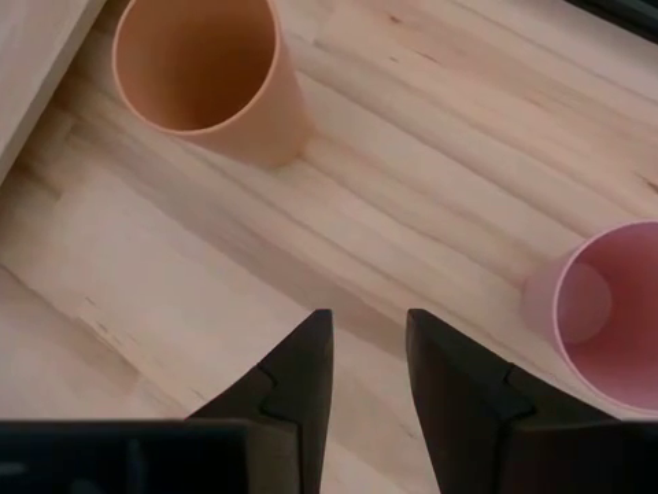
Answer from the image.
[request] A tray lid slides in from the camera's right side. Which is hidden last: the orange cup seen at [203, 76] or the pink cup seen at [653, 316]?
[reply] the orange cup
[request] Stitching this image onto the left end of a panorama, would the orange cup seen at [203, 76] sit nearer the stitch line than the far edge?
[reply] no
[request] Cropping away the half of the image with the pink cup seen at [653, 316], which half would be kept, left or right?
[reply] left
